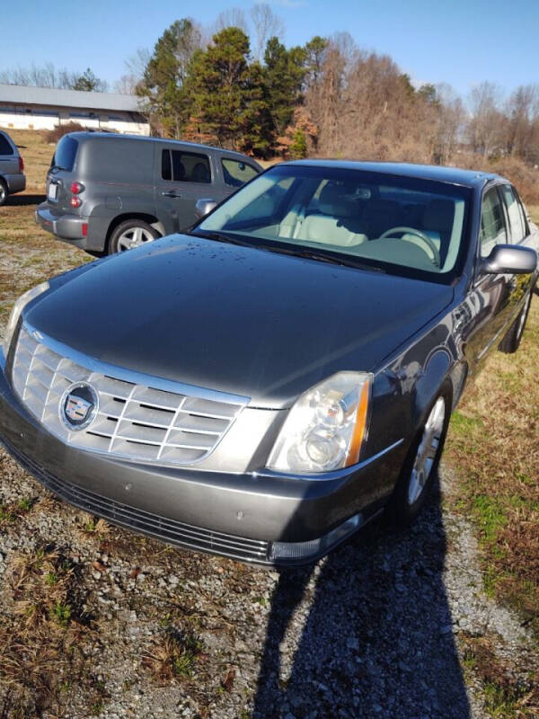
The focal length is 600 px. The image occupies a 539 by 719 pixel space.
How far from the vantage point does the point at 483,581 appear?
2.65 metres

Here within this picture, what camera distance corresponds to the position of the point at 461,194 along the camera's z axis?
3.63 meters

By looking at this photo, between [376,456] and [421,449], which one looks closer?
[376,456]

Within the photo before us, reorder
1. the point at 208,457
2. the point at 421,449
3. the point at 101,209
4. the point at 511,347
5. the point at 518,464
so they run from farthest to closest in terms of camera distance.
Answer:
the point at 101,209, the point at 511,347, the point at 518,464, the point at 421,449, the point at 208,457

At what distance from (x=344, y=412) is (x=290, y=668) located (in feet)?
3.04

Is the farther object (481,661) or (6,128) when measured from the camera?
(6,128)

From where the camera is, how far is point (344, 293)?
112 inches

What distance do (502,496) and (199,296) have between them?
2046mm

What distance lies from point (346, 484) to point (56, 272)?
638 centimetres

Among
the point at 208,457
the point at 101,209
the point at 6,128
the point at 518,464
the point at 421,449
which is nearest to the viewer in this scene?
the point at 208,457

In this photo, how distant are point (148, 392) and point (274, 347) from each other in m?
0.52

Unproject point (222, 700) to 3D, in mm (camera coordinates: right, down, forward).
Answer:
(-155, 1117, 1952)

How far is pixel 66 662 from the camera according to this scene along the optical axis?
203cm

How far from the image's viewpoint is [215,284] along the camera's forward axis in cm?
281

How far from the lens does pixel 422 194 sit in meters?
3.69

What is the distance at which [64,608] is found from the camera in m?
2.22

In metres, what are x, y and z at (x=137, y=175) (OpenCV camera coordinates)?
(-1.76, -2.46, 7.98)

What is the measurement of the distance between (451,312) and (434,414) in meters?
0.51

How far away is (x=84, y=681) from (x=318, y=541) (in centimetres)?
90

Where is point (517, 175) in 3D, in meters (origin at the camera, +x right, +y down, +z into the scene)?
(11.60, -8.58, 27.81)

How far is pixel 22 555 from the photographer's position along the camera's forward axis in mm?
2506

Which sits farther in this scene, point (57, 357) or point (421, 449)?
point (421, 449)

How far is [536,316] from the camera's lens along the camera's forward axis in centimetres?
768
